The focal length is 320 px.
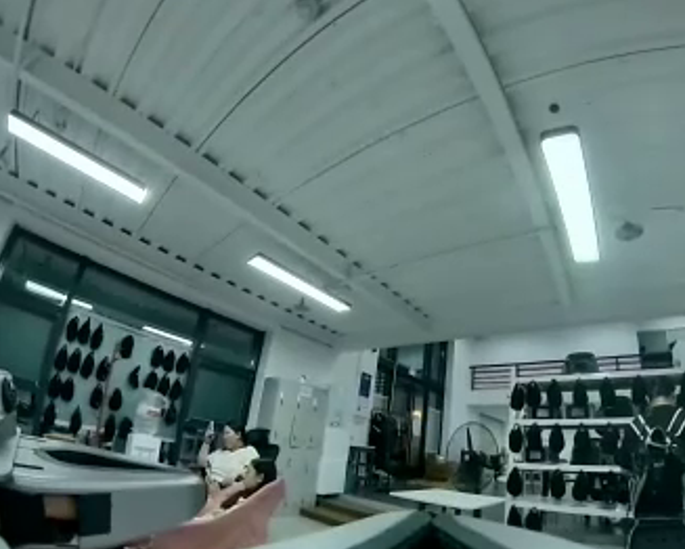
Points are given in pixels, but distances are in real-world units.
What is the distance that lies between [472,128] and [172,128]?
201.8 cm

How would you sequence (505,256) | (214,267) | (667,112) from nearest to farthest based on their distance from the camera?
(667,112) → (505,256) → (214,267)

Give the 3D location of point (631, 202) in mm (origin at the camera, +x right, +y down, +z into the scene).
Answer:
(2008, -668, 1743)

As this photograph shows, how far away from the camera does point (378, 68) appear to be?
5.477 ft

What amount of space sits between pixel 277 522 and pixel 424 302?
328.2 centimetres

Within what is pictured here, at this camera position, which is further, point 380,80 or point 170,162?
point 170,162

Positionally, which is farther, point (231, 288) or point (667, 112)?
point (231, 288)

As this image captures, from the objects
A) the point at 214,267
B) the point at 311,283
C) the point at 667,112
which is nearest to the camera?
the point at 667,112

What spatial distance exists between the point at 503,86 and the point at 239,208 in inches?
80.46

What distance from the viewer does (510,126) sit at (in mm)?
1508

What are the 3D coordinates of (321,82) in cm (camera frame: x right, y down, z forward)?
(-15.8, -110.0, 182.2)

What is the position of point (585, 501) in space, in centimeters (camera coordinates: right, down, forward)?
(201.8, 188.5, 169.9)

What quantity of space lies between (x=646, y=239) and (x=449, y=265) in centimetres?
183.4

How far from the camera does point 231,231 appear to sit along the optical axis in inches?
130.92

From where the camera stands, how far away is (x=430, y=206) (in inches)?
97.21

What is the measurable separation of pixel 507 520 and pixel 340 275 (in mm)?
2876

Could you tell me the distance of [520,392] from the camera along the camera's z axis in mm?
2519

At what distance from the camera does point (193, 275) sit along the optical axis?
4.21 meters

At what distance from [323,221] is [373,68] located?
1.45m

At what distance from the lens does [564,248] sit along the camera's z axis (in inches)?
90.40

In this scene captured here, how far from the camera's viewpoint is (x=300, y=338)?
5.10 meters

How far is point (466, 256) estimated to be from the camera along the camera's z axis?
289.1 cm

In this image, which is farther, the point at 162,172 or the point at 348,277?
the point at 348,277
